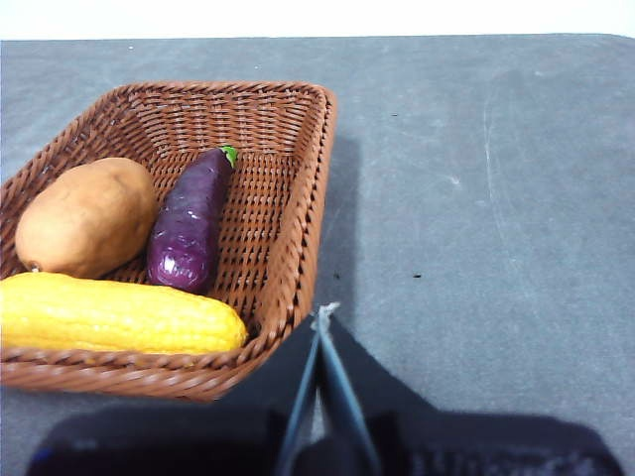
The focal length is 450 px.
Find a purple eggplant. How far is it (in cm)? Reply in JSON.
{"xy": [190, 221], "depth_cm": 25.1}
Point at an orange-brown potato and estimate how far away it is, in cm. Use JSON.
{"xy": [87, 217], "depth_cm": 23.8}
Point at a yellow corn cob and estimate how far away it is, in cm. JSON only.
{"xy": [114, 315], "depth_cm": 20.5}
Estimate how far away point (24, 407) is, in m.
0.23
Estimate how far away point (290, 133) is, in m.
0.39
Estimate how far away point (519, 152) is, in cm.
40.7
